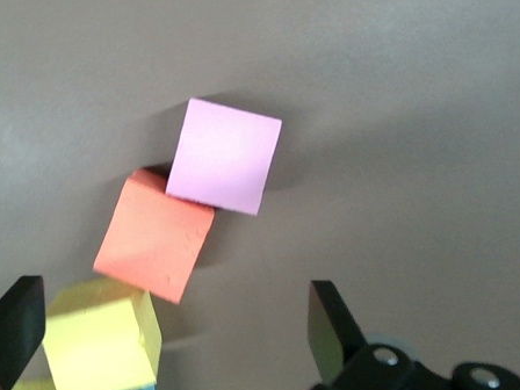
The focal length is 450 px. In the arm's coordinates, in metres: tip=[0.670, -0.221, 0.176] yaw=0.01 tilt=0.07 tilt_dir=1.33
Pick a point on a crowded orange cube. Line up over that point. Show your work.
Crowded orange cube: pixel (154, 235)
Spot straight below the gripper: (186, 228)
Error right in the picture ≈ -0.020 m
Error up in the picture ≈ -0.004 m
Picture right, in the arm's axes = (cos(yaw), sin(yaw)) = (cos(0.01), sin(0.01)) = (1.000, 0.010)
Picture up, in the arm's axes = (-sin(yaw), cos(yaw)) = (-0.010, 1.000)
Move = error right × picture right + error up × picture up = -0.020 × (1.000, 0.010) + (-0.004) × (-0.010, 1.000) = (-0.020, -0.004) m
Target = tip + move = (0.670, -0.221) + (-0.020, -0.004) = (0.650, -0.225) m
Length of the move = √((-0.020)² + (-0.004)²) = 0.02040 m
Lined up to begin with (within 0.02 m)? 0.02040 ≥ 0.02, so no
